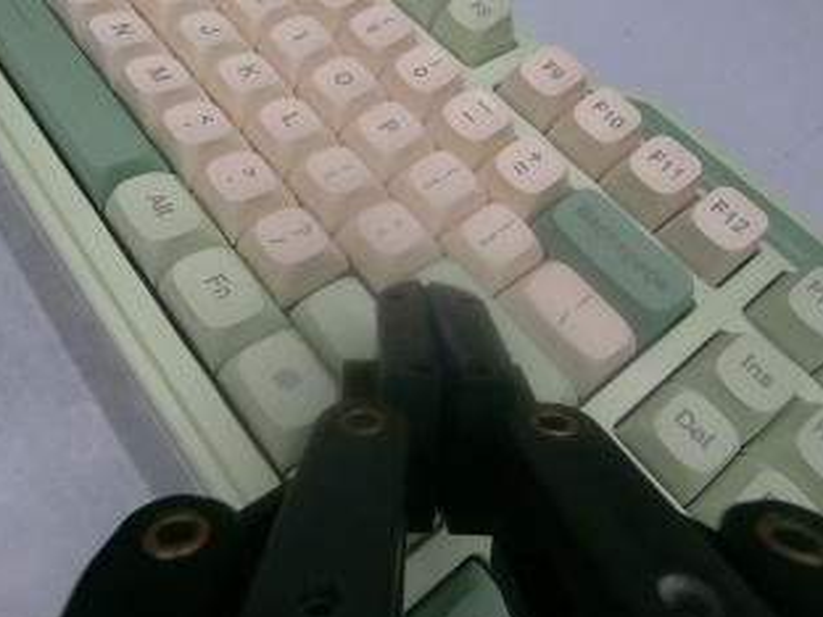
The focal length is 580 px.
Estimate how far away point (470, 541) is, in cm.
8.8
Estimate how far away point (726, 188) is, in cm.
13.1
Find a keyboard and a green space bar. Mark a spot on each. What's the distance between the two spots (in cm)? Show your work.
Keyboard: at (270, 154), depth: about 13.3 cm
Green space bar: at (104, 146), depth: about 12.4 cm
Gap in the image plane: about 3.5 cm
Depth gap = 13.3 - 12.4 = 0.9 cm
Straight-line distance = sqrt(gap in the image plane^2 + depth gap^2) = sqrt(3.5^2 + 0.9^2) = 3.6 cm
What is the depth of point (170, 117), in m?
0.13
